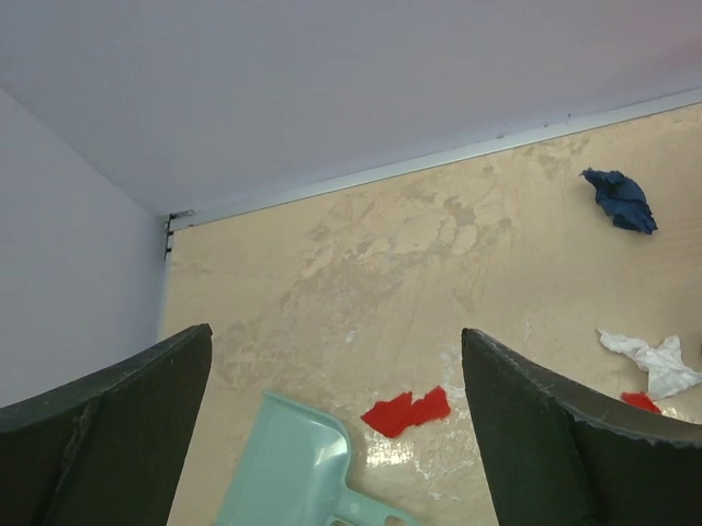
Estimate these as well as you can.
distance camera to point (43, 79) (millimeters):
436
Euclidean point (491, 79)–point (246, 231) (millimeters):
363
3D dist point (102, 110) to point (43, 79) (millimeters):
57
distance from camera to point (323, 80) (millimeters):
466
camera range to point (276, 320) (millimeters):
515
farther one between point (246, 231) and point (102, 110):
point (246, 231)
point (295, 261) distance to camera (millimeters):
546
